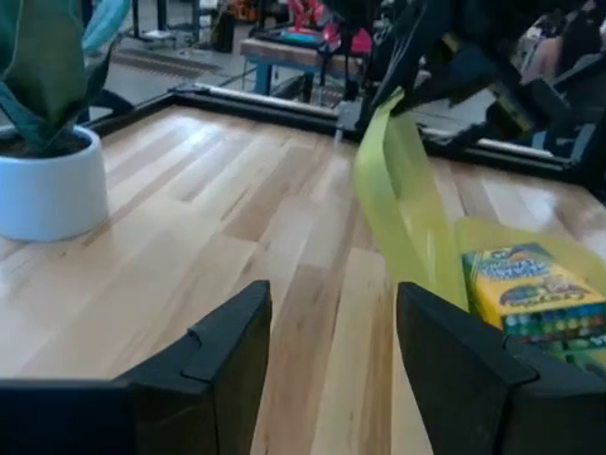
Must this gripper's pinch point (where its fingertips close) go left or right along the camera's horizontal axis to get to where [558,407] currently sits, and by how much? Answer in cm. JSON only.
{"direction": "right", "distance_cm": 2.1}

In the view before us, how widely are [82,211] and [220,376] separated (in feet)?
1.143

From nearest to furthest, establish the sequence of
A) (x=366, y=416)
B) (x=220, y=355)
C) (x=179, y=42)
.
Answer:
1. (x=220, y=355)
2. (x=366, y=416)
3. (x=179, y=42)

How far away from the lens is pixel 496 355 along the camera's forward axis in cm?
6.7

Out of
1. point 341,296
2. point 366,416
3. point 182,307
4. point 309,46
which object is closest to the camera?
point 366,416

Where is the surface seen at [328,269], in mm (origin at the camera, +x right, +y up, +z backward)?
(23, -38, -367)

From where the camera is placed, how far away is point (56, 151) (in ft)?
1.132

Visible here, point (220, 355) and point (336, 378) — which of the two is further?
point (336, 378)

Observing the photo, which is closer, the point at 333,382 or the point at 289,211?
the point at 333,382

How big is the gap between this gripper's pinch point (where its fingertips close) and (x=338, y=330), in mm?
201

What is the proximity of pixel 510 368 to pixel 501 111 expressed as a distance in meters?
0.273

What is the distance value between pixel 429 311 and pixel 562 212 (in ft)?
1.902

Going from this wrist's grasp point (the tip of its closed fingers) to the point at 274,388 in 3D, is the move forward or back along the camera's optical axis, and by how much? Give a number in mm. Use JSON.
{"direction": "forward", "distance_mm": 139}

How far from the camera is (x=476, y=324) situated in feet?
0.261

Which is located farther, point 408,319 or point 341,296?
point 341,296

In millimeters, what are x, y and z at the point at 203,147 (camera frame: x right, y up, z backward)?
(-143, 115, -590)

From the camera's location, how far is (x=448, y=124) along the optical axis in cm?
70.0

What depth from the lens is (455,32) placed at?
280 mm

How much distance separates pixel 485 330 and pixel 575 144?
29.27 inches

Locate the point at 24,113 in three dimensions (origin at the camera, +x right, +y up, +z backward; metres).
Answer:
(-0.208, 0.085, -0.303)

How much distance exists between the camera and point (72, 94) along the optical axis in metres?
0.316

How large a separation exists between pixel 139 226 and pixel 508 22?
0.339 meters

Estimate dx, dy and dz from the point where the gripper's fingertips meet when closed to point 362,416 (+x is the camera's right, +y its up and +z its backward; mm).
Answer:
(25, -91, -130)

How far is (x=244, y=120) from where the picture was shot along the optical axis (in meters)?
0.727

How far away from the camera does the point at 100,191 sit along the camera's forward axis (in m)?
0.372

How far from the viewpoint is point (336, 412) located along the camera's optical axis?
239 millimetres

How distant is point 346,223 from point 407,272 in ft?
0.841
